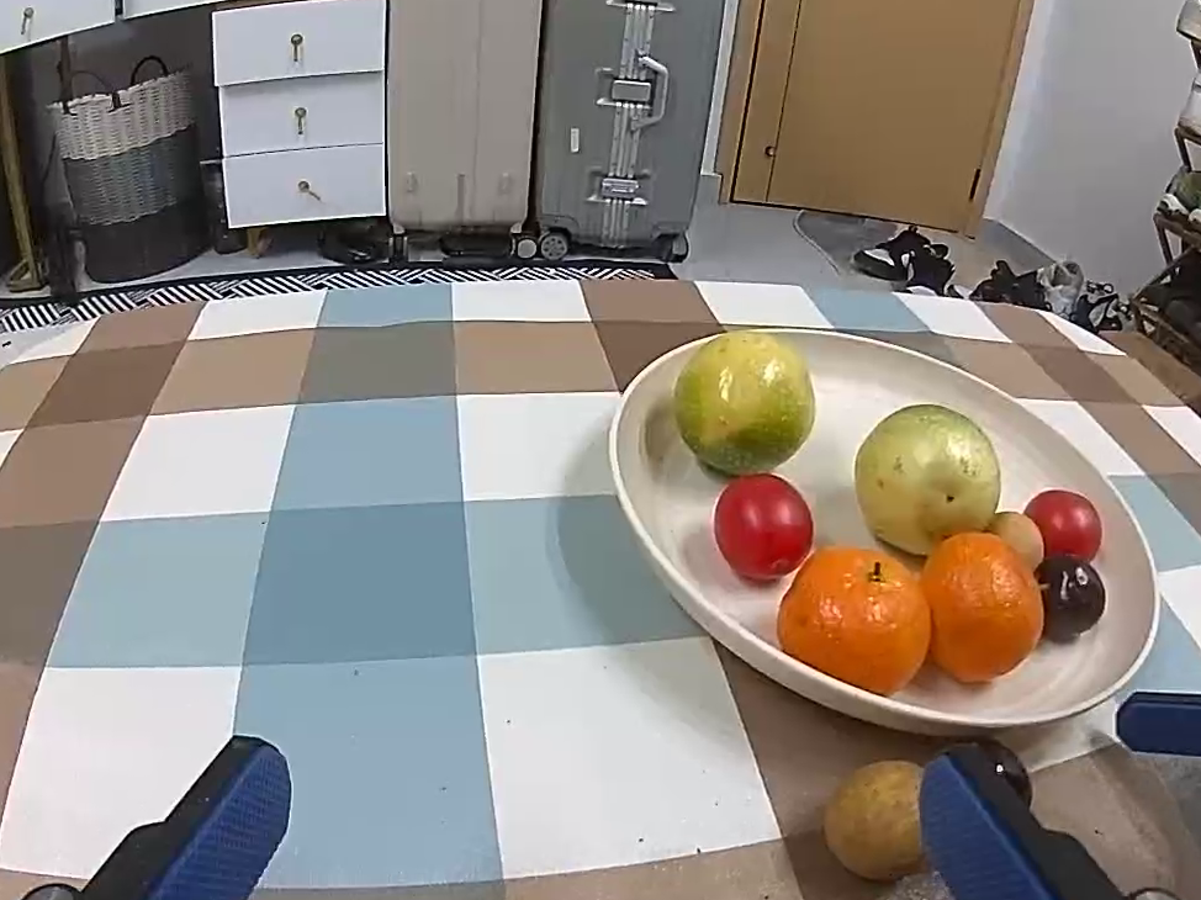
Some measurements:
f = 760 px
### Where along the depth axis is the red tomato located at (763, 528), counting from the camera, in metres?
0.24m

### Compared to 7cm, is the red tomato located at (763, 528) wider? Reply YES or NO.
NO

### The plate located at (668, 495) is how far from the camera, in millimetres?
287mm

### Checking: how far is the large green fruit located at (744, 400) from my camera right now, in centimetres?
27cm

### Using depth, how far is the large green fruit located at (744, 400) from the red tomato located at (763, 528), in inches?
2in

